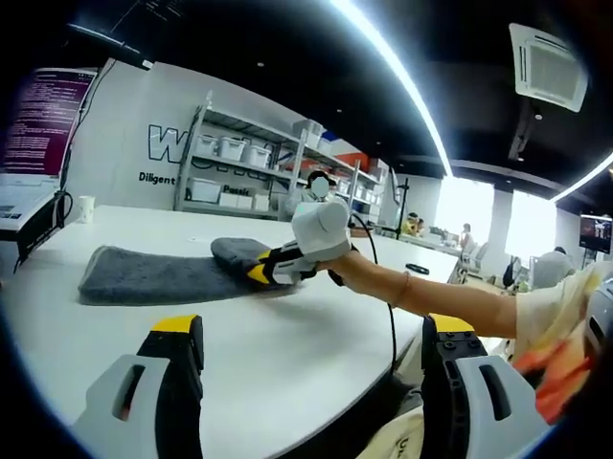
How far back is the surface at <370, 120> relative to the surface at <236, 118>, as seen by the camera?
1.37 m
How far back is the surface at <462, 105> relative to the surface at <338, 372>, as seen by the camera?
1.83 m
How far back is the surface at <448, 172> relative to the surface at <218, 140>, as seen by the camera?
2.17 m
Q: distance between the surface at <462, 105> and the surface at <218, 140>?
3.54 m
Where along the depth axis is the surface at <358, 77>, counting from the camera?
2.20 m
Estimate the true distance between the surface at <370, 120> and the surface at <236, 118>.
2.59 m
